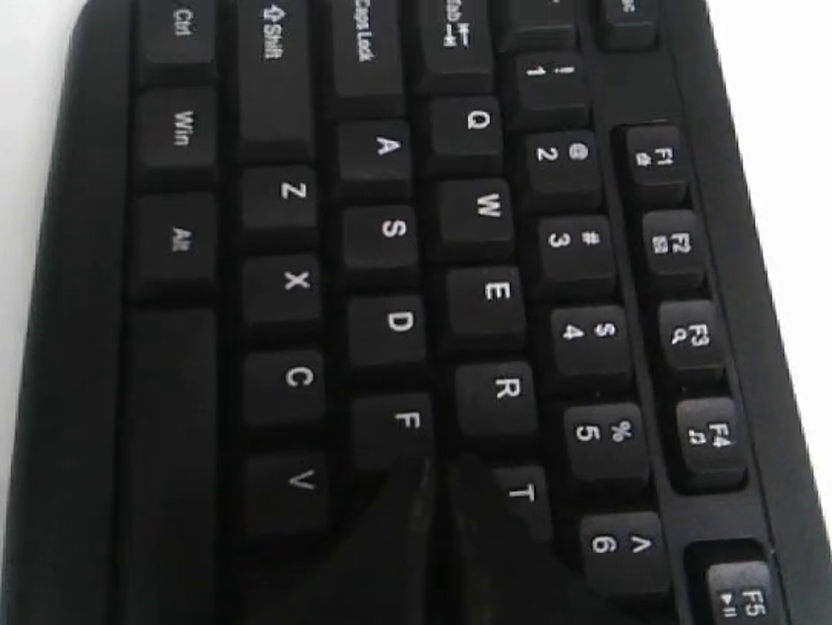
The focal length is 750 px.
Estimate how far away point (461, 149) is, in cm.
15.2
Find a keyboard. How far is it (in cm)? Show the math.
Position in the image: (364, 241)
Edges: (25, 368), (786, 368)
Span in pixels = 786 - 25 = 761 px
Actual span: about 14.3 cm
Distance = focal length * actual span / span in pixels = 750 * 14.3 / 761 = 14.1 cm
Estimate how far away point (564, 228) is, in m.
0.148
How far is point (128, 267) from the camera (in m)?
0.146
